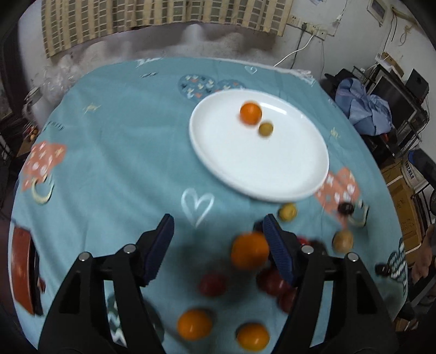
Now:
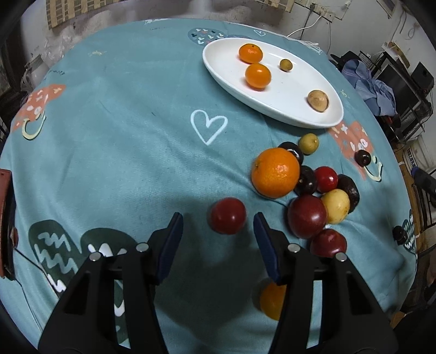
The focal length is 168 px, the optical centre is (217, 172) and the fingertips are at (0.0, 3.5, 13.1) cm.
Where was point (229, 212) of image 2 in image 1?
[211, 286]
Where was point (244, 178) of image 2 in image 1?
[225, 255]
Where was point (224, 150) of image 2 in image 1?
[209, 231]
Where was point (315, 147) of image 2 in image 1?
[293, 216]
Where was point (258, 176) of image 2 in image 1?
[235, 257]
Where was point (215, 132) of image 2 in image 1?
[202, 213]
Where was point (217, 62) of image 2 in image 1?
[203, 132]
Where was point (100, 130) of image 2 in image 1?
[106, 209]
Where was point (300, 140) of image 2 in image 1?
[279, 210]
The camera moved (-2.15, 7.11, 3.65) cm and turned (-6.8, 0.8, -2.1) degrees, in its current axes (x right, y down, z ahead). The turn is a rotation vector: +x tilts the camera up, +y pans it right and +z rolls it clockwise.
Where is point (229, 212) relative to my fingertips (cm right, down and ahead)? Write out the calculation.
Match in image 1: (211, 286)
Lens distortion: too large to triangulate
Depth ≈ 12.4 cm
Right of the camera = (x − centre x) × depth / focal length = (229 − 217) × 12.4 / 168 = 0.9 cm
Down from the camera = (y − centre y) × depth / focal length = (212 − 172) × 12.4 / 168 = 3.0 cm
Offset = (right, down, depth) − fingertips = (0.9, 3.0, 12.4) − (0.0, 3.5, 13.1) = (0.9, -0.5, -0.7) cm
Between the fingers? yes
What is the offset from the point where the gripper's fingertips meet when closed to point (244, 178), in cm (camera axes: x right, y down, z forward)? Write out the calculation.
Match in image 1: (225, 255)
Lens distortion: too large to triangulate
Depth ≈ 15.9 cm
Right of the camera = (x − centre x) × depth / focal length = (244 − 217) × 15.9 / 168 = 2.6 cm
Down from the camera = (y − centre y) × depth / focal length = (178 − 172) × 15.9 / 168 = 0.6 cm
Offset = (right, down, depth) − fingertips = (2.6, 0.6, 15.9) − (0.0, 3.5, 13.1) = (2.6, -2.9, 2.8) cm
Between the fingers? no
